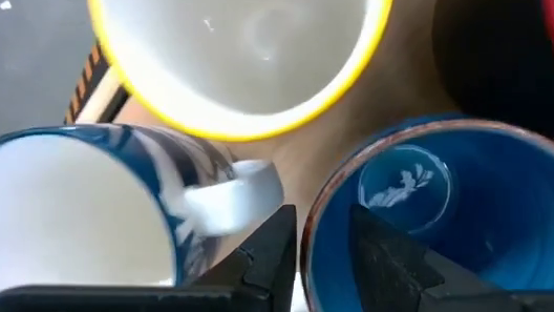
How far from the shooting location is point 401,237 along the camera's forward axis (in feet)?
0.258

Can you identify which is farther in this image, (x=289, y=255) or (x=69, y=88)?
(x=69, y=88)

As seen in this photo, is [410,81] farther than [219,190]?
Yes

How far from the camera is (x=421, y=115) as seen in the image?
0.586 ft

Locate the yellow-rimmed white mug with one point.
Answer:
(237,38)

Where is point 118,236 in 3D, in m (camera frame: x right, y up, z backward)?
(-0.050, -0.026, -0.110)

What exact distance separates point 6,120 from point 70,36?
0.396 metres

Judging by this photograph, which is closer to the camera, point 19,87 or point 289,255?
point 289,255

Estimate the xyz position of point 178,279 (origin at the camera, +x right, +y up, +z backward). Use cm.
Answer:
(-3.0, -3.8, -10.6)

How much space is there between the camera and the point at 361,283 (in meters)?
0.088

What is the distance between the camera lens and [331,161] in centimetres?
19.2

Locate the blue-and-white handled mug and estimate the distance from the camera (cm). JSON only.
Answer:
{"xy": [85, 206], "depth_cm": 11.1}

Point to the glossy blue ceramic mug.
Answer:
[462,231]

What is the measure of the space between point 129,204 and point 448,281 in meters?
0.091

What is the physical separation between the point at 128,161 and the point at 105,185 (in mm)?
11

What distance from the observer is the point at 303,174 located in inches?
7.74

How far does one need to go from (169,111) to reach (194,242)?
1.66 inches

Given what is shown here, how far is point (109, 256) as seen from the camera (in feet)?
0.368

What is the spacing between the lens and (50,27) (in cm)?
115.6

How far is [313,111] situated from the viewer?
9.4 cm
